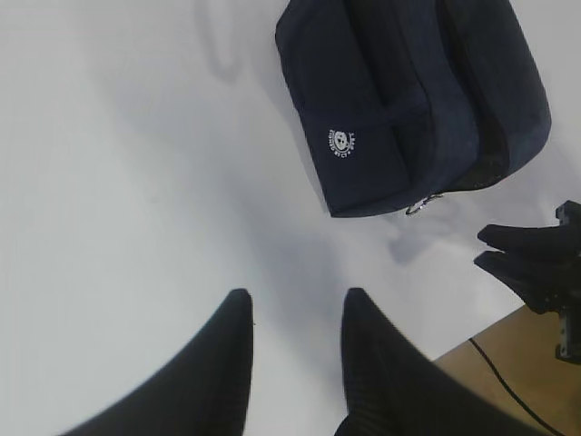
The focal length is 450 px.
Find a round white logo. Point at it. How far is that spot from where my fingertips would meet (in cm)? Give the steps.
Where the fingertips would meet: pixel (300, 335), depth ≈ 12.0 cm
Round white logo: pixel (341, 143), depth ≈ 41.7 cm
Ahead = object depth − fingertip depth = 41.7 − 12.0 = 29.7 cm
Right of the fingertips ≈ 4.5 cm
Down from the fingertips ≈ -9.2 cm
Total distance = √(ahead² + right² + down²) = √(29.7² + 4.5² + (-9.2)²) = 31.4 cm
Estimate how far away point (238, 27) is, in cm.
48.4
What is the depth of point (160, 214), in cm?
42.6
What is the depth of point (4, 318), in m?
0.375
